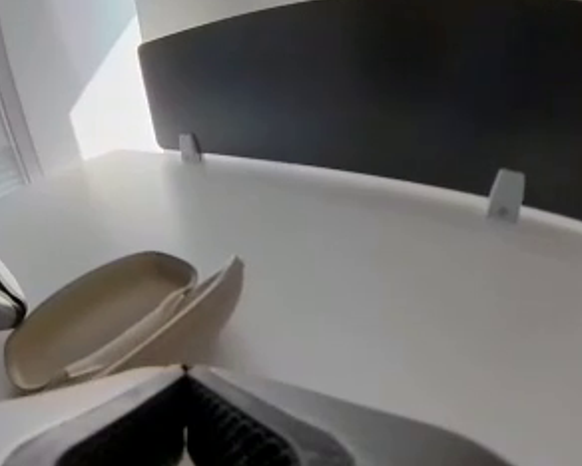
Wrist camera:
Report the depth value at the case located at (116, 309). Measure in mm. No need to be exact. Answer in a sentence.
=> It's about 223 millimetres away.
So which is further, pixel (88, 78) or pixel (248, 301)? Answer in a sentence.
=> Pixel (88, 78) lies farther out.
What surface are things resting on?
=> A white tabletop
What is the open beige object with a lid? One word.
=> Case
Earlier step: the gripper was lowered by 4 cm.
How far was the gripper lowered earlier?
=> The gripper was lowered by 4 cm.
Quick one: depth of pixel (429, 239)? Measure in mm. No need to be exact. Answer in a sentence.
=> It's 344 millimetres away.
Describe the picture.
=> An open beige case sits on a white desk in front of a dark divider panel held by light clips, with a gripper at the bottom edge.
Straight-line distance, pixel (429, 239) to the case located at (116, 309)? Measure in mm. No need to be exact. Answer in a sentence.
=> I'd say 328 millimetres.
